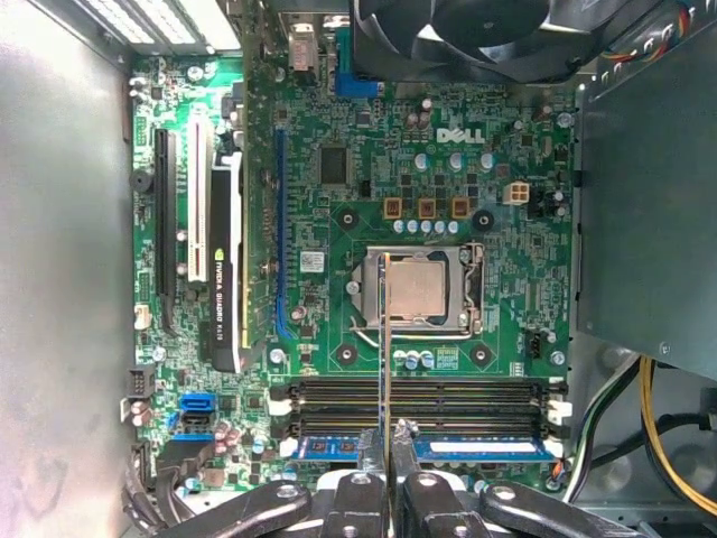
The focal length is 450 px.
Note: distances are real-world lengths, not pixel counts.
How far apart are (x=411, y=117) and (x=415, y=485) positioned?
0.189 m

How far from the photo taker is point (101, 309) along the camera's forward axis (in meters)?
0.222

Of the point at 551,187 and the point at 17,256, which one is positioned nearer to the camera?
the point at 17,256

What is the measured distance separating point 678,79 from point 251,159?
17.4 cm

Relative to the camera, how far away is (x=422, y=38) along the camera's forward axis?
0.181 meters

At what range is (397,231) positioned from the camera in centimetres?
24.0

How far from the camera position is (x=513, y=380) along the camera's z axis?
0.246 meters

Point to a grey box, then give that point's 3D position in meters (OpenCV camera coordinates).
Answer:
(651, 202), at (0.129, -0.032, 0.193)

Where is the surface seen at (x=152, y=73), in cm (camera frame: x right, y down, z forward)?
(-11.2, -11.1, 24.2)

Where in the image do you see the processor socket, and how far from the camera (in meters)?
[416,290], 0.242 meters

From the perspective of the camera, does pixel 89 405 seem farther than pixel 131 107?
No

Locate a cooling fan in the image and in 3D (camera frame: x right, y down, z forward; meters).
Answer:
(481,28), at (0.042, -0.084, 0.149)

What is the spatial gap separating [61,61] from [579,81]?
0.812ft

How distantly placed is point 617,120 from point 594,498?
216 mm

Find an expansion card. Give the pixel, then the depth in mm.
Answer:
(225, 259), 176 mm

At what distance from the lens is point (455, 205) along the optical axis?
0.796 ft

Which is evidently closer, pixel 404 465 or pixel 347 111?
pixel 404 465

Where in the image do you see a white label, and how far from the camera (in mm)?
(477, 446), 232 mm

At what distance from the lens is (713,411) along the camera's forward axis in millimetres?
259

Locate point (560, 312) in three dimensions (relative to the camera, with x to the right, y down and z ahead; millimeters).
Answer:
(115, 21, 249)

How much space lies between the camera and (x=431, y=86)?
0.242m

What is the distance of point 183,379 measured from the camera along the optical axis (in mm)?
248
